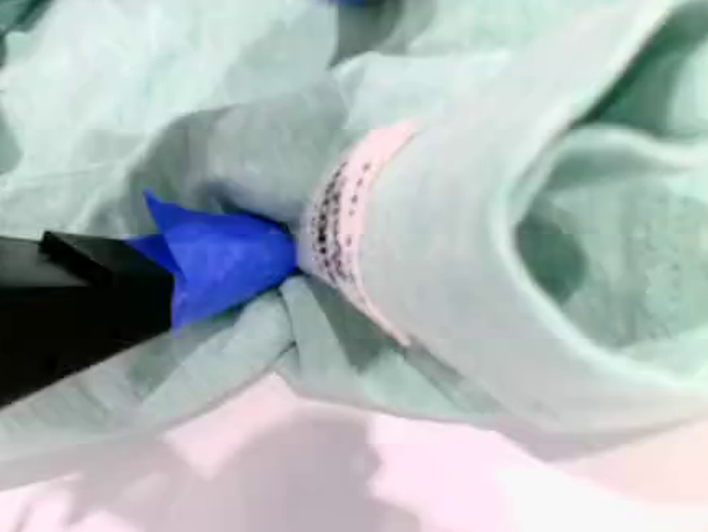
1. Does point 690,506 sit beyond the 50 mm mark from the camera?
Yes
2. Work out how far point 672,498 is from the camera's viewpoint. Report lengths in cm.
Approximately 8.1 cm
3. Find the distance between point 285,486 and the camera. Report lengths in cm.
Approximately 10.8 cm
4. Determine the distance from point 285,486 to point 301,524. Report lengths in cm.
Approximately 0.7 cm
